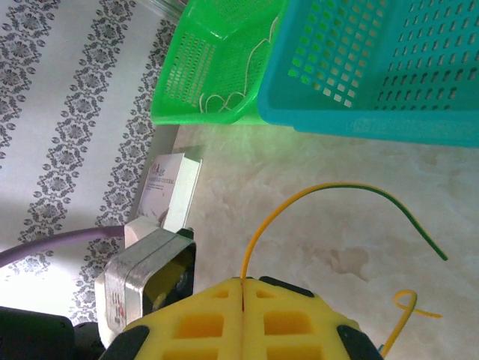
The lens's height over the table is 24.9 cm.
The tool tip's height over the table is 18.6 cm.
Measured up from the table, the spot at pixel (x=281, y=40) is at 10.6 cm.
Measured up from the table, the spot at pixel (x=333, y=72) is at 4.6 cm.
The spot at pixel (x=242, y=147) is 0.0 cm above the table.
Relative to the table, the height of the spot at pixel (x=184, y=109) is 3.8 cm.
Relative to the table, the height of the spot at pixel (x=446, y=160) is 0.0 cm.
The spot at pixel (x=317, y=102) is 5.5 cm above the table.
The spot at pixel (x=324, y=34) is 7.0 cm above the table.
